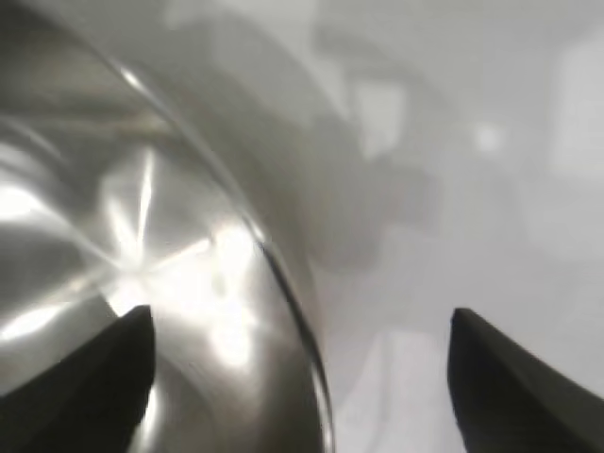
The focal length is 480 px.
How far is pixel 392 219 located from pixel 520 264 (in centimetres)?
5.5

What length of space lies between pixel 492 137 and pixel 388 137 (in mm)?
40

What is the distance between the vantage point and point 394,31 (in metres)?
0.191

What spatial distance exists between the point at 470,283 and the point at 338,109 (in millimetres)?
93

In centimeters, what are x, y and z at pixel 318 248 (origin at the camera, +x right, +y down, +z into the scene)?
(0.6, 1.5, 22.4)

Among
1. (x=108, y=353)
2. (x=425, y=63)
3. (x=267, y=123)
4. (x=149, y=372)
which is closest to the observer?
(x=108, y=353)

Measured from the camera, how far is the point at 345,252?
22.1cm

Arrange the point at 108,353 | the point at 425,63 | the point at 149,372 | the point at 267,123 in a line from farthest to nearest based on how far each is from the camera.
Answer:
the point at 267,123, the point at 425,63, the point at 149,372, the point at 108,353

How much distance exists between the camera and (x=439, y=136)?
19.6 centimetres

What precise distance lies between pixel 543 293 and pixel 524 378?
0.126 meters

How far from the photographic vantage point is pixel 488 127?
7.47 inches

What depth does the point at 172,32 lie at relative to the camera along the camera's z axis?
0.209 meters

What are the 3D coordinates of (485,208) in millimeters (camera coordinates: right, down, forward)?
(73, -3, 198)

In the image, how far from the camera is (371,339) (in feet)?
0.749

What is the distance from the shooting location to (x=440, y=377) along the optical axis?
8.79 inches

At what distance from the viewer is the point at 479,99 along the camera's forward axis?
0.188 meters

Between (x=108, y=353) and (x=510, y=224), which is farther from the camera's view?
(x=510, y=224)

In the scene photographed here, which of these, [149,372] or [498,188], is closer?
[149,372]

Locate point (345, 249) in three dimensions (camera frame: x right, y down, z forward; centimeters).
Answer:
(1.9, 1.5, 22.1)

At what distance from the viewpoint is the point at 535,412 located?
0.272ft

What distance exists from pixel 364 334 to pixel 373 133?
9.4cm

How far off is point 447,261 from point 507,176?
4.3cm
